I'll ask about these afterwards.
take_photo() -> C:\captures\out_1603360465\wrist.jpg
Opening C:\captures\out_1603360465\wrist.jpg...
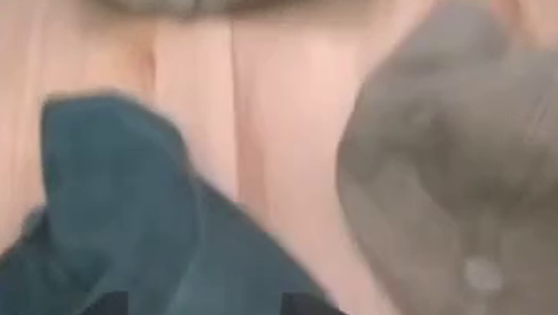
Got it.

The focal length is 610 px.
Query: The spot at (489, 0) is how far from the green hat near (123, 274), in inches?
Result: 8.5 inches.
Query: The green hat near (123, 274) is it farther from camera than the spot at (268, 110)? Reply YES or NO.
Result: NO.
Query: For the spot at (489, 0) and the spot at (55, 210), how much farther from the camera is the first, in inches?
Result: 2.1 inches.
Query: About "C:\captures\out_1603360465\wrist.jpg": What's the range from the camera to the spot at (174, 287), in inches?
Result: 9.4 inches.
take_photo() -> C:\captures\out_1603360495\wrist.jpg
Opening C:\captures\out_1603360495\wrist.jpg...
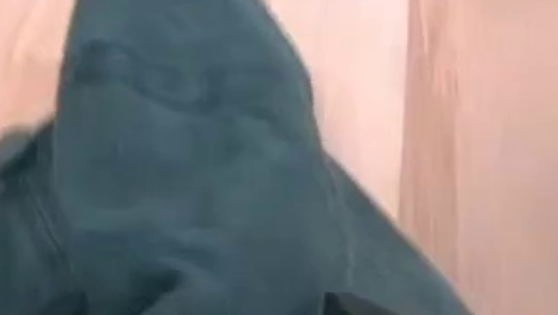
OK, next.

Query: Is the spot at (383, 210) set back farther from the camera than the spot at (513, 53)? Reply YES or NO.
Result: NO.
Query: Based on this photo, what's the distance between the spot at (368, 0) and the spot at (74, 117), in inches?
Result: 4.6 inches.
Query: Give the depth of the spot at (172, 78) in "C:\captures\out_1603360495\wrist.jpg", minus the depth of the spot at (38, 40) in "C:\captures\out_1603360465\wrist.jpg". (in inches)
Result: -9.4 inches.
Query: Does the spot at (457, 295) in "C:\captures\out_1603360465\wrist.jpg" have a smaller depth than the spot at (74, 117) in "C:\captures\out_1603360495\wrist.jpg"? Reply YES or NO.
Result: NO.
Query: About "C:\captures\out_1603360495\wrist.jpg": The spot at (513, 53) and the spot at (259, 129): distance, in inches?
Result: 3.6 inches.
